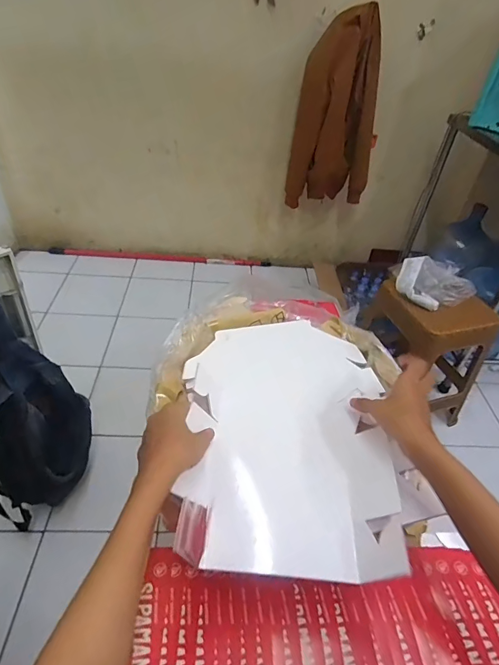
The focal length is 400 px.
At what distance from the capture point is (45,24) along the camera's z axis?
1.420 metres

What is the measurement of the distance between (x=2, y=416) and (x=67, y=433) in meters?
0.149

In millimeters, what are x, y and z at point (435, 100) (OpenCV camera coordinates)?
(790, -986, 1696)

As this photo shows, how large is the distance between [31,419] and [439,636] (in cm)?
79.5

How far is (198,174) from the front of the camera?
1.812 meters

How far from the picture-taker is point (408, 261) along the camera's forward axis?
1208mm

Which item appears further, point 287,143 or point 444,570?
point 287,143

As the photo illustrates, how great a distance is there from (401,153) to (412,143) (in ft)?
0.177

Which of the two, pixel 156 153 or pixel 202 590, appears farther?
pixel 156 153

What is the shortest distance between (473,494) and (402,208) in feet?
5.900

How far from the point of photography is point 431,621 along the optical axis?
498 millimetres

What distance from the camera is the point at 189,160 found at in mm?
1776

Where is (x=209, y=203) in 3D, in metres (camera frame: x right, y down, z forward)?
(-0.190, -0.613, 1.893)

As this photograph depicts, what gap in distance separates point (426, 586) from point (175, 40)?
178.2 cm

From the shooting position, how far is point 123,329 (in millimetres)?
1564

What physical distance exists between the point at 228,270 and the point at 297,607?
1570 millimetres

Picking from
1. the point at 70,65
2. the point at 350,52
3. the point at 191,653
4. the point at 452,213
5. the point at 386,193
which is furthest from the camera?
the point at 386,193

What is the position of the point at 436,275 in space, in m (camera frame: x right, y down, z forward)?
(0.552, -0.167, 1.186)

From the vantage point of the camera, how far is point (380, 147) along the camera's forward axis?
70.07 inches

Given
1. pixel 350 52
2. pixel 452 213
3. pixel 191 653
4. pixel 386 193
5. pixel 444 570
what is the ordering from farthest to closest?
pixel 386 193, pixel 452 213, pixel 350 52, pixel 444 570, pixel 191 653

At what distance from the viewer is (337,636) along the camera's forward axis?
48.5 cm

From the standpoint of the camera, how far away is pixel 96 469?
1172mm

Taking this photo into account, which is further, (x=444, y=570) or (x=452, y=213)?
(x=452, y=213)
